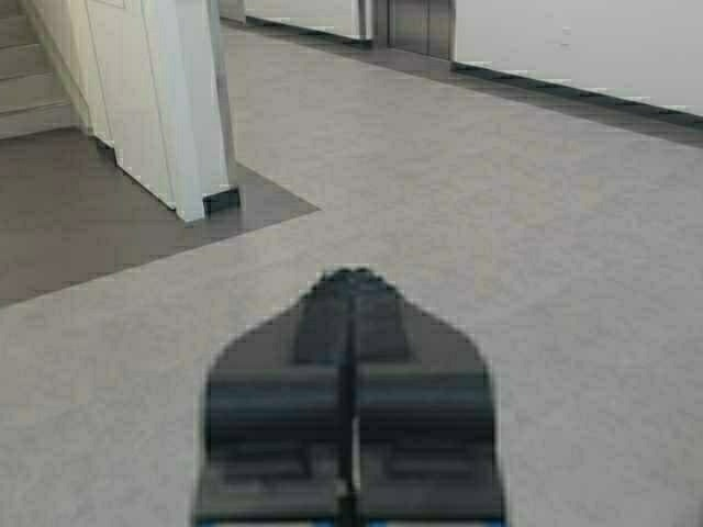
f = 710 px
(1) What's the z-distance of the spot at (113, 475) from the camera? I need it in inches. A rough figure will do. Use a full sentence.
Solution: The spot at (113, 475) lies at roughly 66 in from the camera.
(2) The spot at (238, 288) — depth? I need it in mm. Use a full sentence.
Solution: The depth of the spot at (238, 288) is 2476 mm.
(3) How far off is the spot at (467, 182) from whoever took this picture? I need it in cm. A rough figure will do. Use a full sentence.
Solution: Relative to the camera, the spot at (467, 182) sits at a depth of 332 cm.
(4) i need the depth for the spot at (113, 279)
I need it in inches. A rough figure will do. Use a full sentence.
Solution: Measured from the camera, the spot at (113, 279) is 100 in away.
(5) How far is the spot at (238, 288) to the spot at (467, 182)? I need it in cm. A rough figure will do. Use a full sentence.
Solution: Measured in 3D, the distance from the spot at (238, 288) to the spot at (467, 182) is 131 cm.
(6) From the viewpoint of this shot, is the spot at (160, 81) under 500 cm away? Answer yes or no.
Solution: yes
